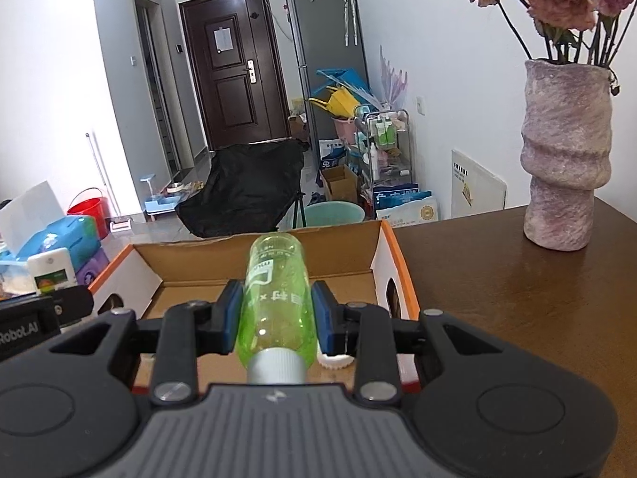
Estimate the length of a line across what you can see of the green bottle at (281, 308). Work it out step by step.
Physical size ≈ 2.4 cm
Edge pixels: (242, 308), (312, 308)
Apparent size = 312 − 242 = 70 px
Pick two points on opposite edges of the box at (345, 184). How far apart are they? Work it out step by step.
Physical size ≈ 20.6 cm
Edge pixels: (325, 189), (357, 182)
Apparent size = √((357 − 325)² + (189 − 182)²) = 33 px
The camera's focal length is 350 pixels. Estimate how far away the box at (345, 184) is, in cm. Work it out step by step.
Depth = focal length × physical size ÷ apparent size = 350 × 20.6 ÷ 33 = 218.5 cm
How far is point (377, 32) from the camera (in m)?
2.08
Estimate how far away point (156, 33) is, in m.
3.53
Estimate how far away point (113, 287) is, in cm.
37.4
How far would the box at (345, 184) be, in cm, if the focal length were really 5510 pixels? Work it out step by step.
Depth = focal length × physical size ÷ apparent size = 5510 × 20.6 ÷ 33 = 3439.6 cm
